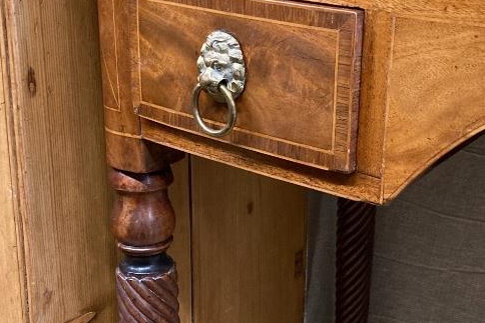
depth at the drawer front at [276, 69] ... 87.1 centimetres.
